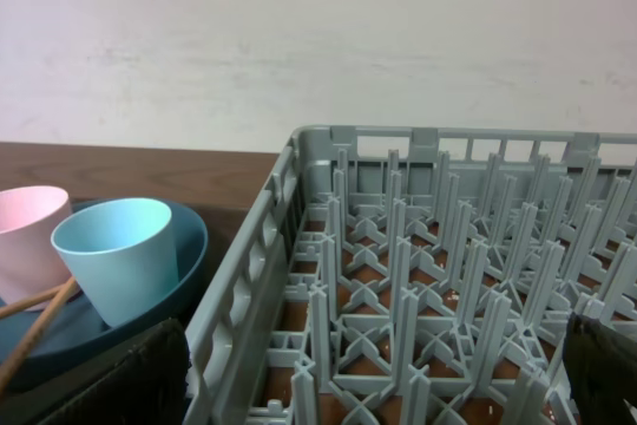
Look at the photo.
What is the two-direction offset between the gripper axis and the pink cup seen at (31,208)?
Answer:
The gripper should go 275 millimetres to the left and 55 millimetres down.
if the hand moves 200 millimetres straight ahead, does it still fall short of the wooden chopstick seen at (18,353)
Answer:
No.
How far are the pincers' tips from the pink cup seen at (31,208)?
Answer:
The fingertips are 349 millimetres from the pink cup.
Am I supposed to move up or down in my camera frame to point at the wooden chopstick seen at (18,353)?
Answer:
That's a move down.
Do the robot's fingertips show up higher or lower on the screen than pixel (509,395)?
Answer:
In the image, the robot's fingertips appear higher than pixel (509,395).
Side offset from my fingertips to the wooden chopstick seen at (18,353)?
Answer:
Best guess: 200 millimetres to the left.
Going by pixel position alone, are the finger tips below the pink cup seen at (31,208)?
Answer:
Yes.
